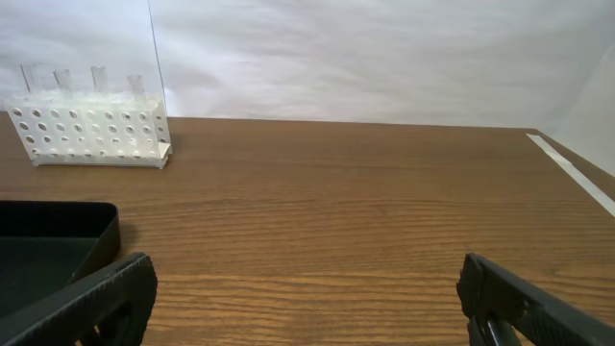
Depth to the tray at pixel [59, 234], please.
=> About 31.9 cm
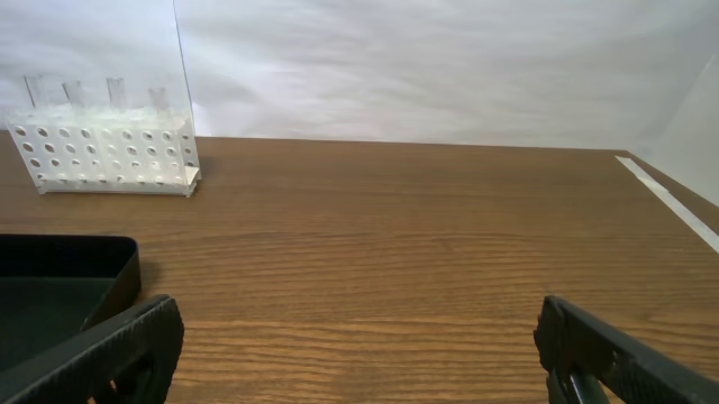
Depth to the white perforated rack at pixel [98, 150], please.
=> About 40.7 cm
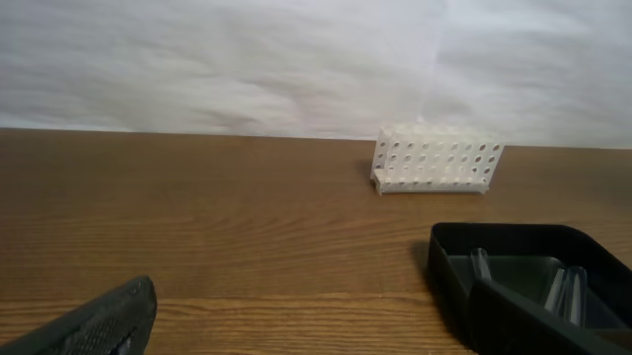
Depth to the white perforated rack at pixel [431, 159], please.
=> About 46.2 cm
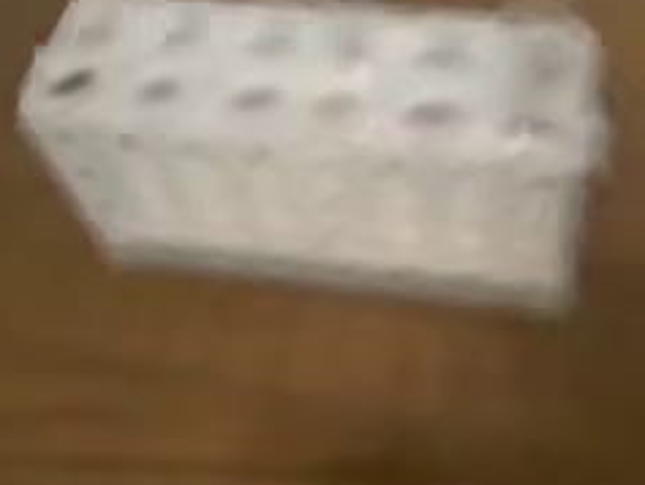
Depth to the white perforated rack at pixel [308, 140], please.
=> About 27.4 cm
